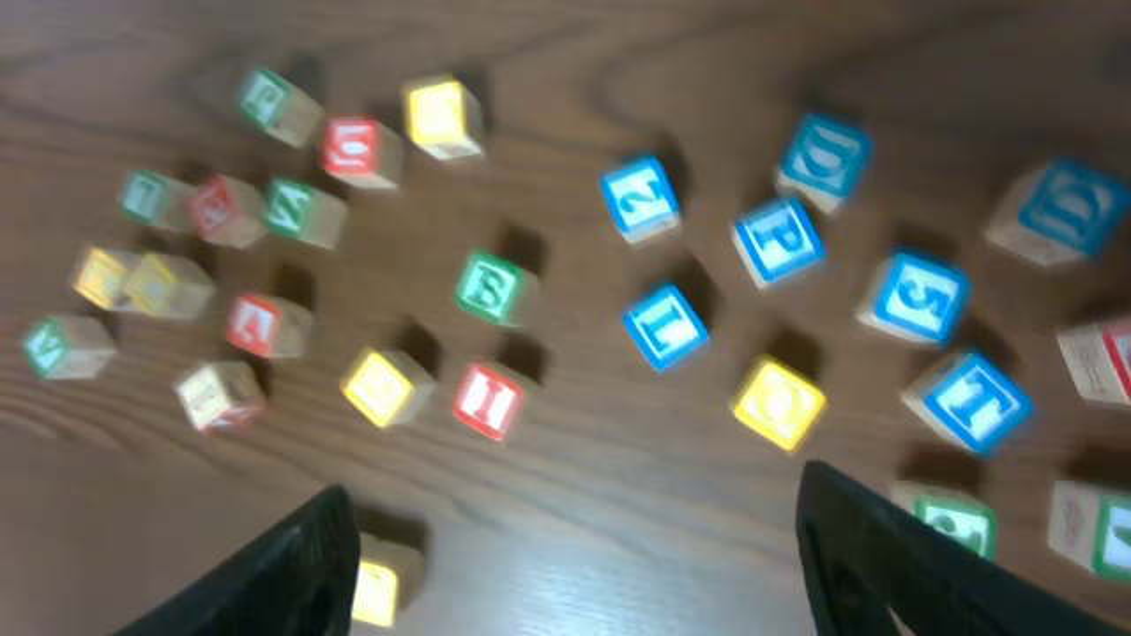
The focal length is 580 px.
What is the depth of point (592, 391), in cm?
30.4
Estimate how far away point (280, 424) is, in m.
0.351
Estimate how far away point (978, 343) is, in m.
0.261
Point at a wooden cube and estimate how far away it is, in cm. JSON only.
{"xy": [68, 345], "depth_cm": 35.9}
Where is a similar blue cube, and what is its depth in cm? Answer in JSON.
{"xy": [665, 327], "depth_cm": 26.7}
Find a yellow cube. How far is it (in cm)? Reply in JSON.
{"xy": [780, 403], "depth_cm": 25.3}
